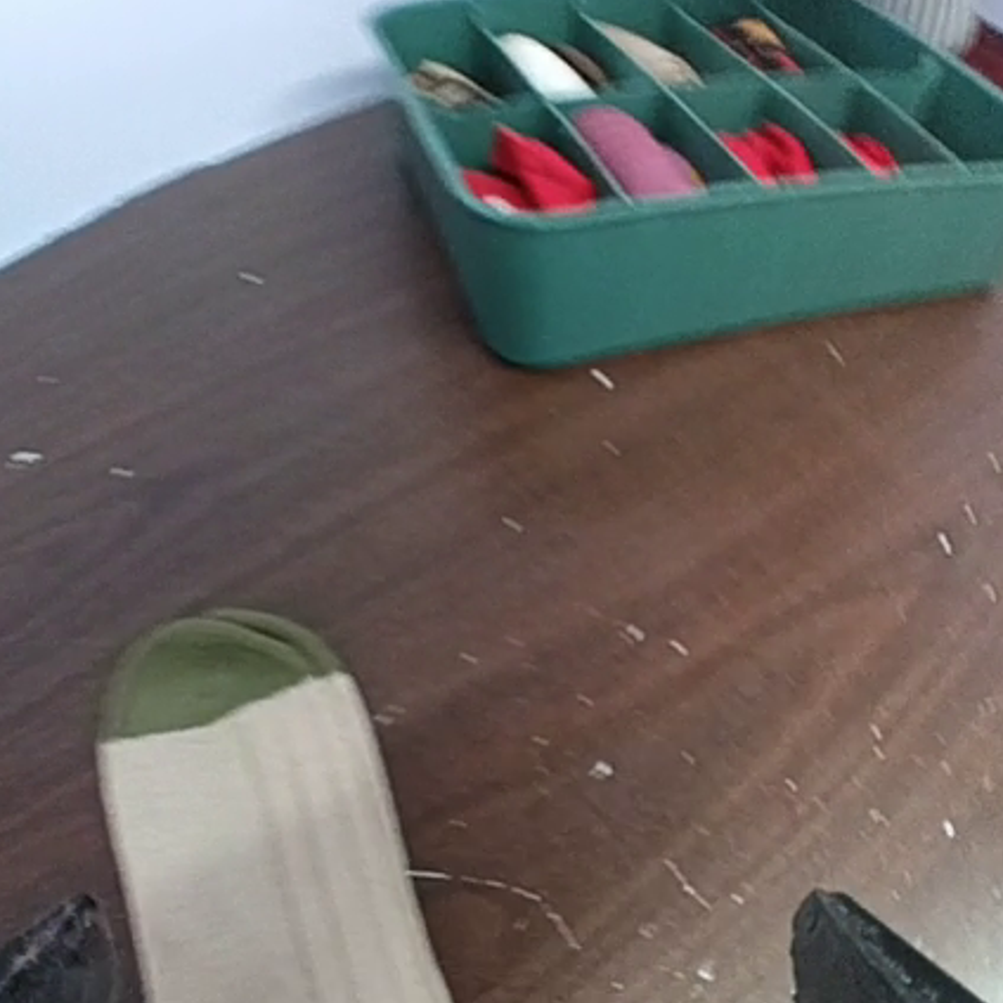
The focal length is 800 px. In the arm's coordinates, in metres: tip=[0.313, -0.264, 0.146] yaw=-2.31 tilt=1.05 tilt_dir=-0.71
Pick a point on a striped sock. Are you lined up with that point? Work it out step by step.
Striped sock: at (287, 959)
Spot straight below the gripper: (483, 995)
Error right in the image ≈ -0.054 m
Error up in the image ≈ 0.009 m
Image right, in the arm's axes = (cos(yaw), sin(yaw)) = (cos(-2.31), sin(-2.31)) = (-0.674, -0.739)
Image up, in the arm's axes = (-sin(yaw), cos(yaw)) = (0.739, -0.674)
Move = error right × image right + error up × image up = -0.054 × (-0.674, -0.739) + 0.009 × (0.739, -0.674) = (0.043, 0.034) m
New position = tip + move = (0.313, -0.264) + (0.043, 0.034) = (0.356, -0.230) m
Distance to move = √(0.043² + 0.034²) = 0.055 m
Lined up (within 0.02 m)? 0.055 ≥ 0.02, so no
